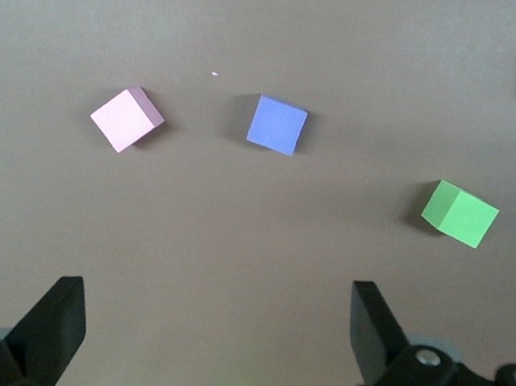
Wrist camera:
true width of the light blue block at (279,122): 0.060 m
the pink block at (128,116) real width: 0.074 m
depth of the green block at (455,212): 0.593 m
